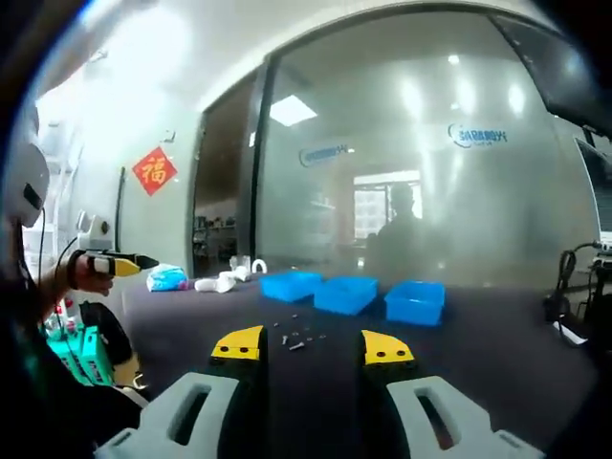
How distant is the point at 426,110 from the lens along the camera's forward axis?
0.562 meters

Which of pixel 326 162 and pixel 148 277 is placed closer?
pixel 148 277

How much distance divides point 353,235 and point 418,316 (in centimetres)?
45.4

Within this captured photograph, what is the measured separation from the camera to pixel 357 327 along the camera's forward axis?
340 mm

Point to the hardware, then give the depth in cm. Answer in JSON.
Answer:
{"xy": [295, 334], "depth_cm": 31.6}

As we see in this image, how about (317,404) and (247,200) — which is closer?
(317,404)

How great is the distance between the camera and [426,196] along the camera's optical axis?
0.593m

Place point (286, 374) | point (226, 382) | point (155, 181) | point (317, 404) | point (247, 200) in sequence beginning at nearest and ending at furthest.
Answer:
point (226, 382), point (317, 404), point (286, 374), point (247, 200), point (155, 181)

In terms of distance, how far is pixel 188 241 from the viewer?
1.552m

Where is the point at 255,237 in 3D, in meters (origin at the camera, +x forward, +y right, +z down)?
(1.047, -0.325, 0.011)

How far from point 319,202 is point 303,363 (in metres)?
0.673

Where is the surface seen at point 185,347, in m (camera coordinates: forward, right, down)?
(0.225, -0.198, 0.170)

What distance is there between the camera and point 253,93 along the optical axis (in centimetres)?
106.8

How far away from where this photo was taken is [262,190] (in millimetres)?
1027

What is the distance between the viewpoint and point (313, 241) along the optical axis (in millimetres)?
850

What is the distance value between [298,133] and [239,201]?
0.491m

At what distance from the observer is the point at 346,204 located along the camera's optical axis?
2.498 feet

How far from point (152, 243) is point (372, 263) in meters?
1.678
